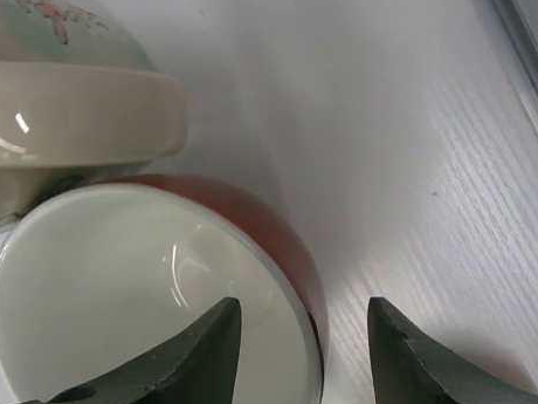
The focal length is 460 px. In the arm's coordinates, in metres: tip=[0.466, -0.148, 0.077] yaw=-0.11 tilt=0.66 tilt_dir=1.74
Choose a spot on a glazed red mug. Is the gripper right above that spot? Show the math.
Glazed red mug: pixel (165, 224)
Where the gripper would land: (330, 261)
Error right in the image ≈ -0.066 m
Error up in the image ≈ 0.018 m
Image right, in the arm's axes = (cos(yaw), sin(yaw)) = (cos(-0.11), sin(-0.11)) = (0.994, -0.110)
Image up, in the arm's axes = (-sin(yaw), cos(yaw)) = (0.110, 0.994)
Move = error right * image right + error up * image up = -0.066 * (0.994, -0.110) + 0.018 * (0.110, 0.994) = (-0.064, 0.025) m
New position = tip + move = (0.466, -0.148) + (-0.064, 0.025) = (0.402, -0.123) m
Distance to move = sqrt((-0.064)^2 + 0.025^2) = 0.069 m
Lined up (within 0.02 m)? 0.069 >= 0.02, so no
